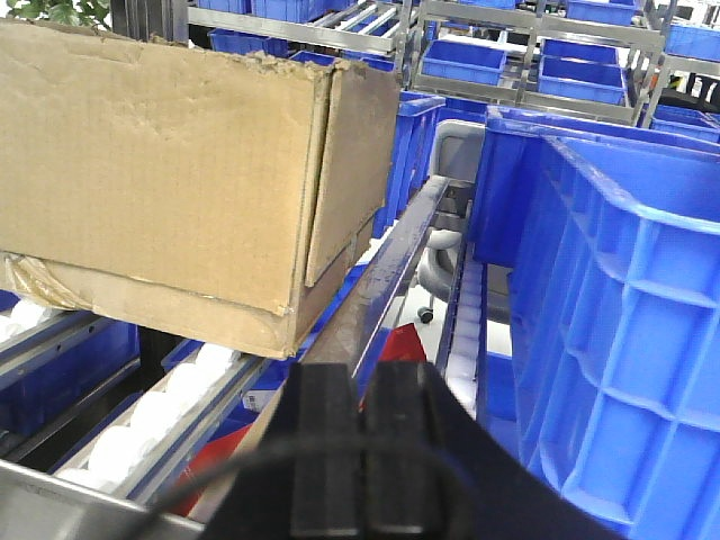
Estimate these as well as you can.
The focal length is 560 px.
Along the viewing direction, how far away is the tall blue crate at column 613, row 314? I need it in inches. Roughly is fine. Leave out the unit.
10
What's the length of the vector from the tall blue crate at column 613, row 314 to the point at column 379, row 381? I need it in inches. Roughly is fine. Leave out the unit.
7
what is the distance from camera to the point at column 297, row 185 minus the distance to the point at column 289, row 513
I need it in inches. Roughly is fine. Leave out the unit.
10
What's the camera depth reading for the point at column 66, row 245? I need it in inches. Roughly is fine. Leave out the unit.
15
